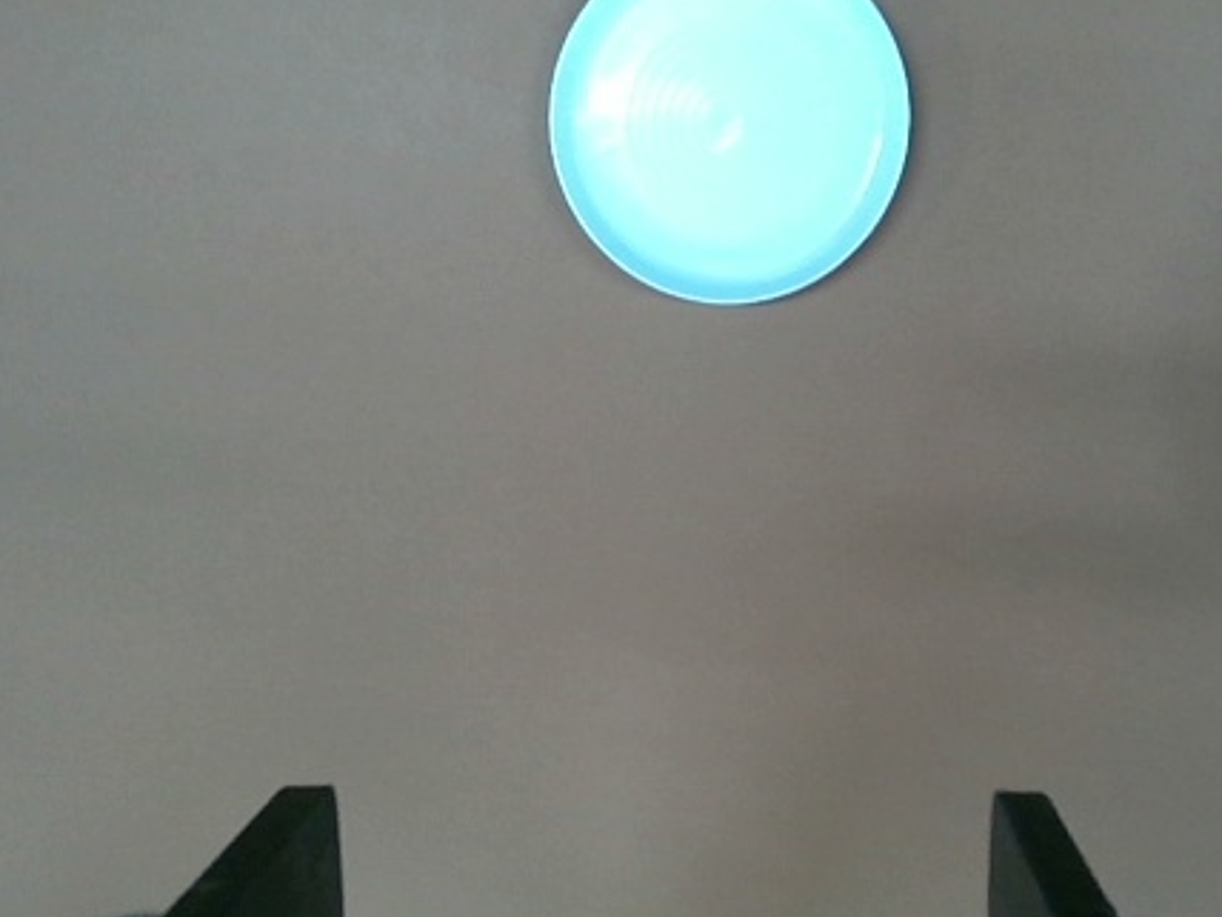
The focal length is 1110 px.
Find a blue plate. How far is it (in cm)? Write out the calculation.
Location: (729, 104)
Opposite edges: (549, 118), (909, 118)
Apparent span = 909 − 549 = 360 px
Real span ≈ 18.6 cm
Depth = focal length × real span / apparent span = 1110 × 18.6 / 360 = 57.4 cm
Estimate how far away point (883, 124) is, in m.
0.569
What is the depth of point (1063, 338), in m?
0.595
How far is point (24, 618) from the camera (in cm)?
67.7
